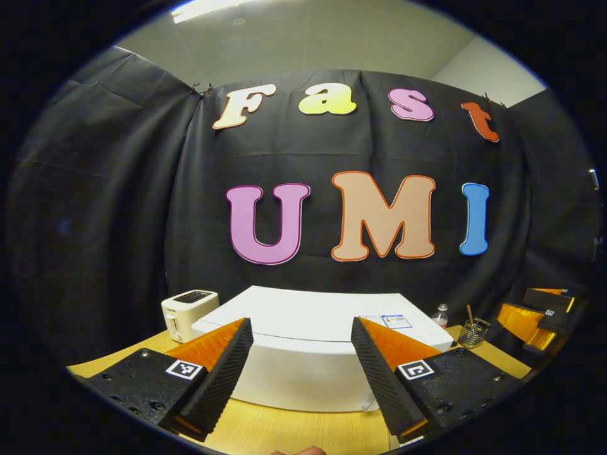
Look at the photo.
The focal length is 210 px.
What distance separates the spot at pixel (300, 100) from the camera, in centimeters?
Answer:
I'd estimate 68.1 cm.
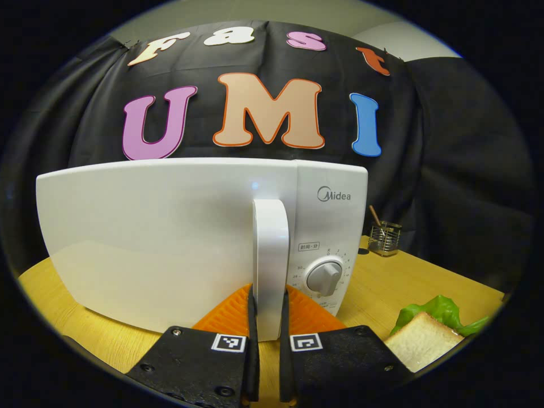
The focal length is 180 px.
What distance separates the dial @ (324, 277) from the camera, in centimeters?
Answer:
I'd estimate 14.9 cm.
